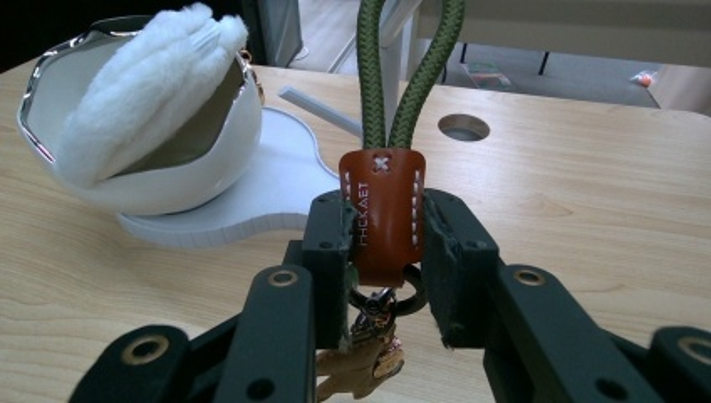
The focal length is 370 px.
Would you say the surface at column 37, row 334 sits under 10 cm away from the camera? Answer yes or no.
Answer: No
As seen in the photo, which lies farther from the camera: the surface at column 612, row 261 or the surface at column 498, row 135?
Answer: The surface at column 498, row 135
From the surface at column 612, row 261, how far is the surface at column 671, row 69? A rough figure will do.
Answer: 201 cm
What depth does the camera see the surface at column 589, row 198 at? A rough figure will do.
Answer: 28 cm
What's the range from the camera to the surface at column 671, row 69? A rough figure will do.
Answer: 165 cm
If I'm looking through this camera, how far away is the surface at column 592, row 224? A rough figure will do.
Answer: 26 cm
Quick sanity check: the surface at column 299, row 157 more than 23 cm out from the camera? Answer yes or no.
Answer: Yes
